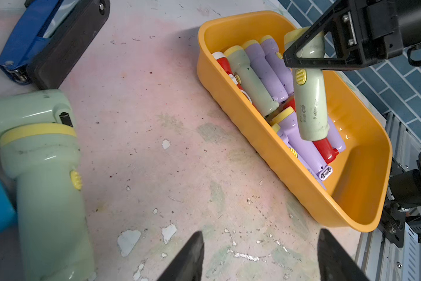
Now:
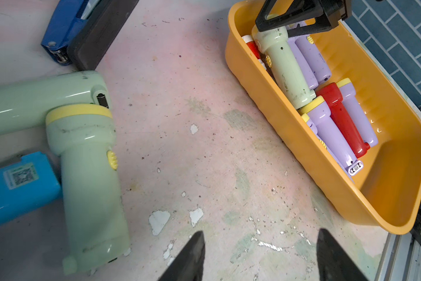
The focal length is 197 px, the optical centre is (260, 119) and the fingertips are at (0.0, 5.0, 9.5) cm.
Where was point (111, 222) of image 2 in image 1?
[75, 246]
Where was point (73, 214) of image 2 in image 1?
[30, 240]
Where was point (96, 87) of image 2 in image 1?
[59, 105]
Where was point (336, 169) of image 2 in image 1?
[306, 174]
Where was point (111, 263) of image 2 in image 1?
out of view
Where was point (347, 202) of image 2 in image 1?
[319, 206]
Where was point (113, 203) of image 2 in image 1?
[77, 226]
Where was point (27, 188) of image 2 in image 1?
out of view
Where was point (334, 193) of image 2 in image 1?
[307, 199]
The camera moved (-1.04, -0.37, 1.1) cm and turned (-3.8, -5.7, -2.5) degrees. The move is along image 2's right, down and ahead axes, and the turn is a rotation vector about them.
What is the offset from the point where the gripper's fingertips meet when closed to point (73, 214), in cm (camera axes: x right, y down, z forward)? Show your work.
Match in image 1: (30, 240)
Lens distortion: small, but non-square pixels can throw off triangulation
Depth by eye ≈ 14.6 cm
Right of the camera ≈ -13.9 cm
Down from the camera ≈ 6.5 cm
From the fingertips = (right, down, depth) - fingertips = (-13.9, 6.5, 14.6) - (0.0, 5.0, 9.5) = (-13.9, 1.5, 5.1) cm
Between the fingers? no
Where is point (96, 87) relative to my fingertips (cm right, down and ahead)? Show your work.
Match in image 1: (59, 105)
Lens distortion: small
Without the rotation = (59, 105) rotated by (3.8, 5.7, 2.5) degrees = (95, 86)
Disparity in x = 95 - 96 = -1 px, too small to triangulate
Depth by eye ≈ 18.6 cm
Right of the camera = (x - centre x) * depth / focal length = (96 - 260) * 18.6 / 197 = -15.5 cm
Down from the camera = (y - centre y) * depth / focal length = (87 - 119) * 18.6 / 197 = -3.0 cm
From the fingertips = (right, down, depth) - fingertips = (-15.5, -3.0, 18.6) - (0.0, 5.0, 9.5) = (-15.5, -8.0, 9.1) cm
Between the fingers? no
